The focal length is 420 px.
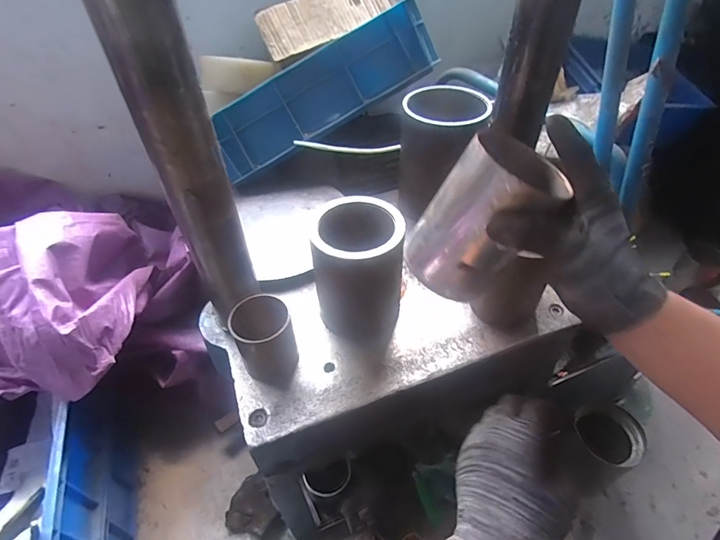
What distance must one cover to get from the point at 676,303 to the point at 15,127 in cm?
111.1

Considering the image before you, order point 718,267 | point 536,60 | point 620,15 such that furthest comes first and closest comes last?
point 718,267 > point 620,15 > point 536,60

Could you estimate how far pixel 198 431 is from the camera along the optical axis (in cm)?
87.8

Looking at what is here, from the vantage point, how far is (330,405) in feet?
1.606

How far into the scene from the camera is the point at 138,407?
0.859 metres

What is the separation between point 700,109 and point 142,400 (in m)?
1.597

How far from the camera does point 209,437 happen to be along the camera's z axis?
87.6 cm

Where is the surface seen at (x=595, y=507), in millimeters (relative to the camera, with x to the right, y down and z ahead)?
(449, 453, 791)

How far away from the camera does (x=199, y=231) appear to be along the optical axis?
17.34 inches

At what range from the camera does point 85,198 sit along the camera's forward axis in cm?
93.1

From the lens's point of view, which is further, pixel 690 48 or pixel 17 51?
pixel 690 48

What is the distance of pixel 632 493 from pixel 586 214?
2.493 feet

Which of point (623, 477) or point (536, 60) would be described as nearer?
point (536, 60)

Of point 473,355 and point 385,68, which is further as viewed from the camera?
point 385,68

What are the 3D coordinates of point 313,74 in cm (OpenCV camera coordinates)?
(-7.8, -33.0, 70.0)

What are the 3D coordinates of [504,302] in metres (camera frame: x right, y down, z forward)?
(0.196, 0.044, 0.561)

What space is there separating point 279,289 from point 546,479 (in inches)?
15.99

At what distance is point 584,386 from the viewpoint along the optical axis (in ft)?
2.558

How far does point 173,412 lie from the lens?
0.877 metres

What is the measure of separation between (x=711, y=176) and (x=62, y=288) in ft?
5.379

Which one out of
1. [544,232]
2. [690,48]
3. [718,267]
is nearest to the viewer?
[544,232]

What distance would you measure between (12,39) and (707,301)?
59.98 inches

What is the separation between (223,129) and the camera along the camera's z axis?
2.281 feet
